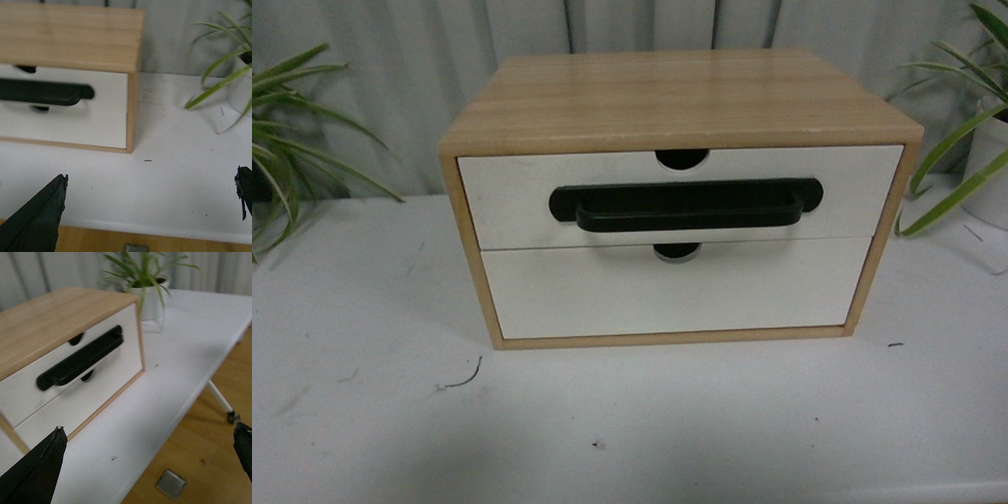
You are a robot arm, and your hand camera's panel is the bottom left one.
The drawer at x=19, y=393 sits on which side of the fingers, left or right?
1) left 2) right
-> 1
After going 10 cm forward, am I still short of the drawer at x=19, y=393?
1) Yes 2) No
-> 1
